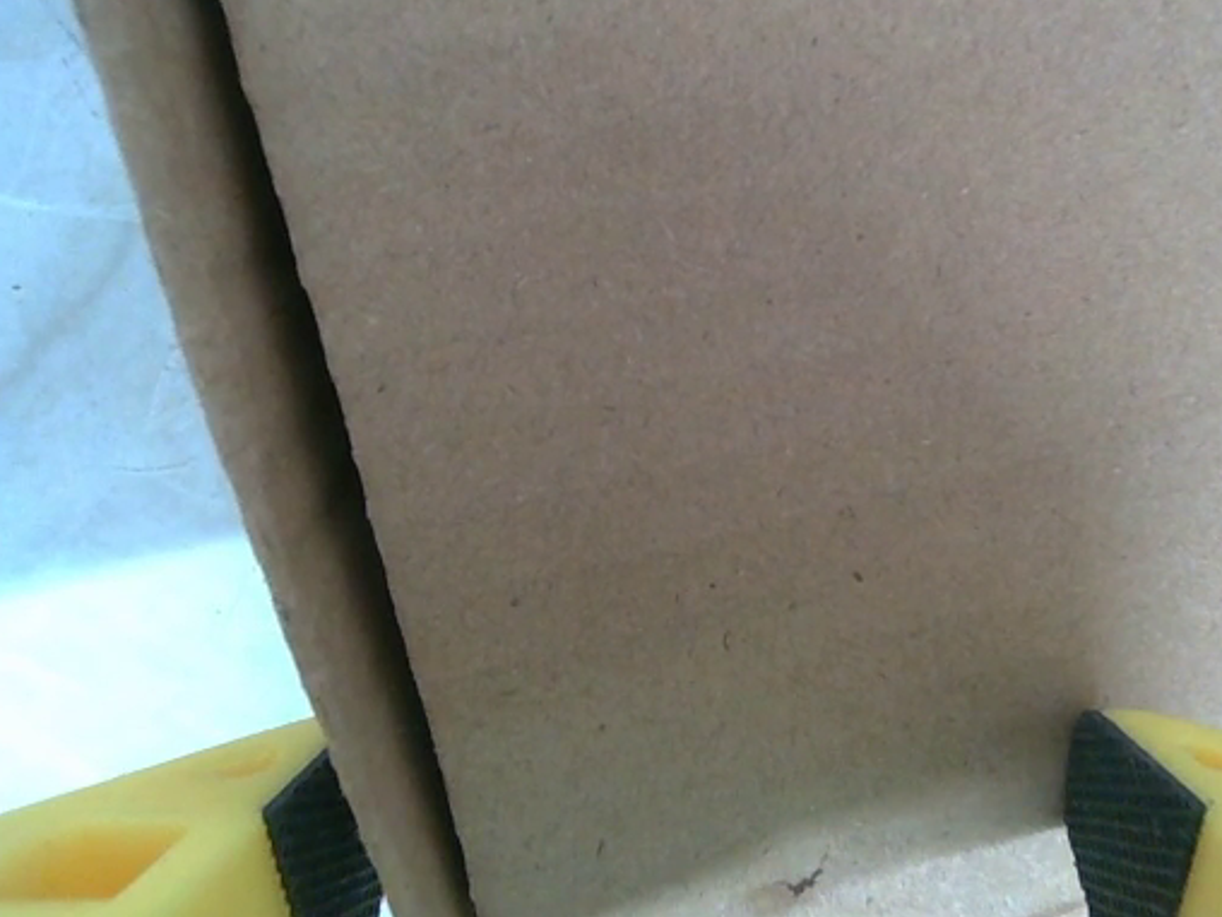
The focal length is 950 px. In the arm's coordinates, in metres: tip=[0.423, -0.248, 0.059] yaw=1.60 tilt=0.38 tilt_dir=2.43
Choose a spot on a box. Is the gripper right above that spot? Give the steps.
Box: pixel (809, 355)
Going straight down, the gripper lands at: (728, 762)
Offset right in the image ~ 0.003 m
Offset up in the image ~ 0.042 m
Image right, in the arm's axes = (cos(yaw), sin(yaw)) = (cos(1.60), sin(1.60)) = (-0.029, 1.000)
Image up, in the arm's axes = (-sin(yaw), cos(yaw)) = (-1.000, -0.029)
Move = offset right * image right + offset up * image up = 0.003 * (-0.029, 1.000) + 0.042 * (-1.000, -0.029) = (-0.042, 0.002) m
Goal = tip + move = (0.423, -0.248) + (-0.042, 0.002) = (0.381, -0.246) m
Distance to move = sqrt((-0.042)**2 + 0.002**2) = 0.042 m
Lined up (within 0.02 m)? 0.042 >= 0.02, so no
